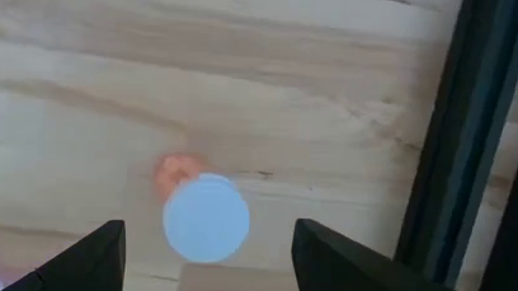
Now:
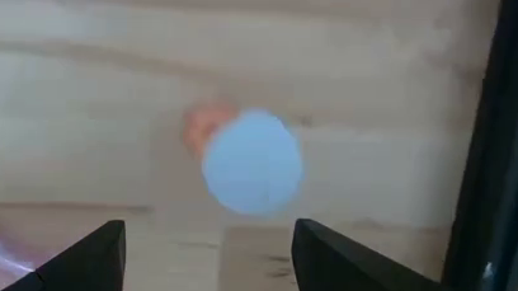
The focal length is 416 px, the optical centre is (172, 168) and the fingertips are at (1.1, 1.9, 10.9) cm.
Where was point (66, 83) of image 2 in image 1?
[50, 122]
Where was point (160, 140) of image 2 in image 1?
[131, 181]
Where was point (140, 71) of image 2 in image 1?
[118, 118]
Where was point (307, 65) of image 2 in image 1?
[270, 127]
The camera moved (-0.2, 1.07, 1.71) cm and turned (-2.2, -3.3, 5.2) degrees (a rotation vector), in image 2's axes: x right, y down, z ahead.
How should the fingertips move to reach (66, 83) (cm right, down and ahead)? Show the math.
In image 1: (50, 122)
Lens distortion: small
Corrected for the turn = (50, 122) rotated by (2.2, 3.3, -5.2) degrees = (71, 117)
Shift in y = 117 - 83 = 34 px
Pixels from centre = 117 - 168 = -51 px
Depth = (focal length * move down - pixels from centre * move ahead) / shift = (416 * 1.07 - (-51) * 1.71) / 34 = (445.12 - (-87.21)) / 34 = 532.33 / 34 = 15.7 cm
Right of the camera = (x - centre x) * depth / focal length = (66 - 172) * 15.7 / 416 = -4.0 cm
Down from the camera = (y - centre y) * depth / focal length = (83 - 168) * 15.7 / 416 = -3.2 cm
Offset = (right, down, depth) - fingertips = (-4.0, -3.2, 15.7) - (1.1, 1.9, 10.9) = (-5.1, -5.1, 4.8) cm
Would closing now pinch that exact spot? no
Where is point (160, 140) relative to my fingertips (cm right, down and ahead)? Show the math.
In image 1: (131, 181)
Lens distortion: small
Corrected for the turn = (131, 181) rotated by (2.2, 3.3, -5.2) degrees = (156, 168)
Shift in y = 168 - 140 = 28 px
Pixels from centre = 168 - 168 = 0 px
Depth = (focal length * move down - pixels from centre * move ahead) / shift = (416 * 1.07 - 0 * 1.71) / 28 = (445.12 - 0) / 28 = 445.12 / 28 = 15.9 cm
Right of the camera = (x - centre x) * depth / focal length = (160 - 172) * 15.9 / 416 = -0.5 cm
Down from the camera = (y - centre y) * depth / focal length = (140 - 168) * 15.9 / 416 = -1.1 cm
Offset = (right, down, depth) - fingertips = (-0.5, -1.1, 15.9) - (1.1, 1.9, 10.9) = (-1.6, -3.0, 5.0) cm
Would closing now pinch that exact spot? no
